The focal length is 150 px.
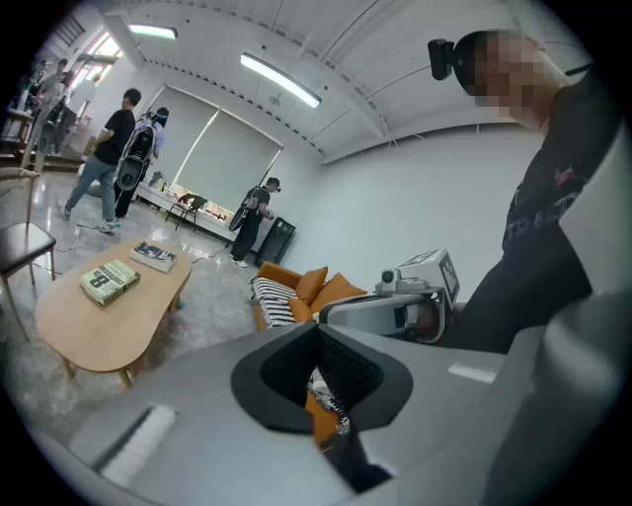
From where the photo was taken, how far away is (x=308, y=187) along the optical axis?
3451mm

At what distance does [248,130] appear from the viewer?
2.638 m

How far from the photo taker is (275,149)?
3002 millimetres

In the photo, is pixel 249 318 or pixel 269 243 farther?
pixel 269 243

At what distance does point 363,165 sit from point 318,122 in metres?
1.218

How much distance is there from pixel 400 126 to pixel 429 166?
770 mm

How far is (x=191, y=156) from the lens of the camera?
91.50 inches

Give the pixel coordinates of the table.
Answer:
(89, 319)

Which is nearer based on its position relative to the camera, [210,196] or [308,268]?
[308,268]

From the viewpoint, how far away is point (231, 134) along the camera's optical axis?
252.5cm

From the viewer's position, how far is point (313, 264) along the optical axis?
2.277 meters

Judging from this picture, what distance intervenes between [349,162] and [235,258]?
2764 mm

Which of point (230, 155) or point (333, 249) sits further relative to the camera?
point (230, 155)

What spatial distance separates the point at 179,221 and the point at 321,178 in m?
3.197

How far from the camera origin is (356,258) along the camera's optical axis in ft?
5.431

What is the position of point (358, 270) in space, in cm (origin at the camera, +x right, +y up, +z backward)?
(47.6, -21.8, -157.8)

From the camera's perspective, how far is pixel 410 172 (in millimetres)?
1412

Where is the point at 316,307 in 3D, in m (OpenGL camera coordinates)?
(0.011, -0.505, -1.256)
